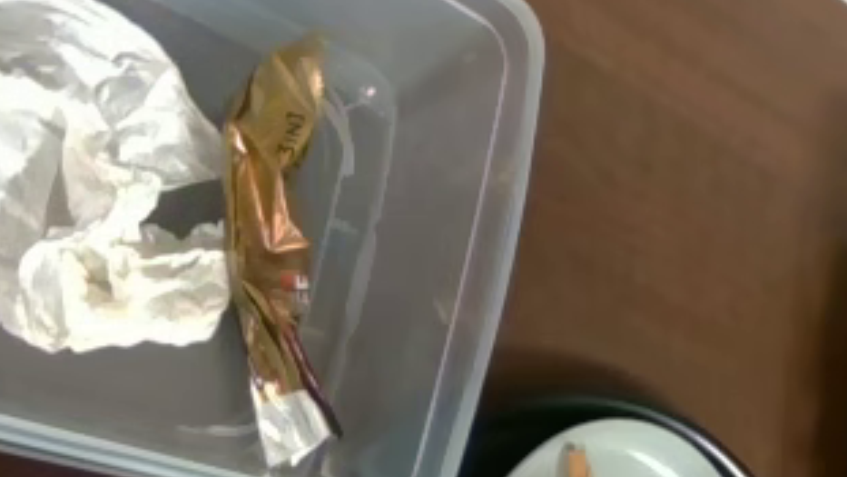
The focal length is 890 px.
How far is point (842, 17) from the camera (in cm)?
60.0
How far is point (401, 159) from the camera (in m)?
0.372
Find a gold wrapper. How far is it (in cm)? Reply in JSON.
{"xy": [273, 118], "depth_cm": 32.9}
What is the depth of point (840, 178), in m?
0.574
